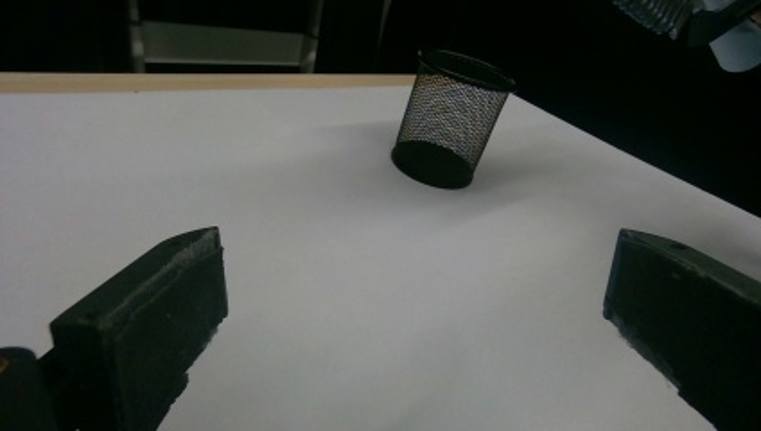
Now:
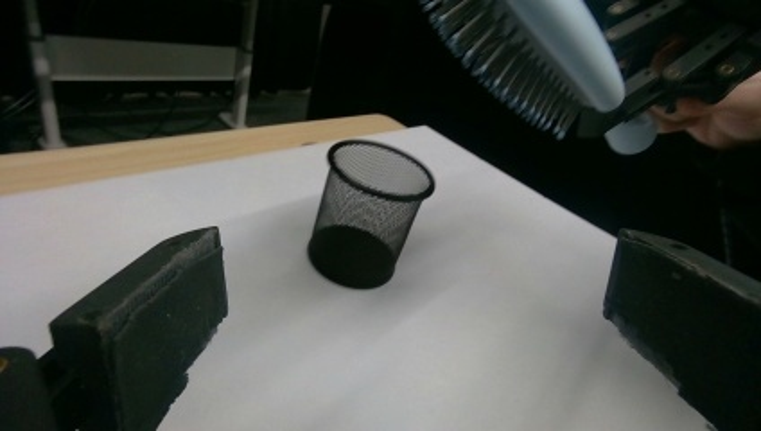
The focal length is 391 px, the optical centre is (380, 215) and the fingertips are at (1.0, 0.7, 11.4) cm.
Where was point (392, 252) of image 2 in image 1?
[469, 163]
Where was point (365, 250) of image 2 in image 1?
[444, 159]
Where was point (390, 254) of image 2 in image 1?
[467, 165]
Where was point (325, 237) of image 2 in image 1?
[407, 148]
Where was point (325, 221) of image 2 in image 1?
[407, 133]
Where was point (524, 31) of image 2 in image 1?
out of view
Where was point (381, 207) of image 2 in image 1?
[464, 108]
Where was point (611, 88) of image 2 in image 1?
out of view
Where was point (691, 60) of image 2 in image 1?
out of view
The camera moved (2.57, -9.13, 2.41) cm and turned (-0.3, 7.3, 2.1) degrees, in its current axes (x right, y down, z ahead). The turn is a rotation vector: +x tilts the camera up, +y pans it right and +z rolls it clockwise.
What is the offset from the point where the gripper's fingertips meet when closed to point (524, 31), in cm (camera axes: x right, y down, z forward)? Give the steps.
Same point in image 1: out of view, so can't triangulate
Depth ≈ 14.5 cm
Right of the camera = (x - centre x) · depth / focal length = (524 - 380) · 14.5 / 391 = 5.3 cm
Down from the camera = (y - centre y) · depth / focal length = (31 - 215) · 14.5 / 391 = -6.8 cm
From the fingertips = (right, down, depth) - fingertips = (5.3, -6.8, 14.5) - (1.0, 0.7, 11.4) = (4.3, -7.5, 3.1) cm
If I closed now, would that point be between the fingertips? no
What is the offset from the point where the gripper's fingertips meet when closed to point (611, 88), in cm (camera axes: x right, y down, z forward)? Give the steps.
Same point in image 1: out of view, so can't triangulate
Depth ≈ 16.4 cm
Right of the camera = (x - centre x) · depth / focal length = (611 - 380) · 16.4 / 391 = 9.7 cm
Down from the camera = (y - centre y) · depth / focal length = (88 - 215) · 16.4 / 391 = -5.3 cm
From the fingertips = (right, down, depth) - fingertips = (9.7, -5.3, 16.4) - (1.0, 0.7, 11.4) = (8.7, -6.0, 5.0) cm
If I closed now, would that point be between the fingertips? no
